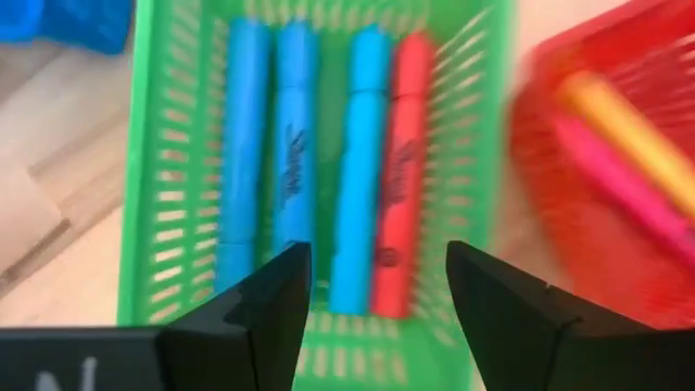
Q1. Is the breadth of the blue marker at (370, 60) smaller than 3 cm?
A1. yes

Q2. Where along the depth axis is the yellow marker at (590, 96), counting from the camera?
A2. 0.144 m

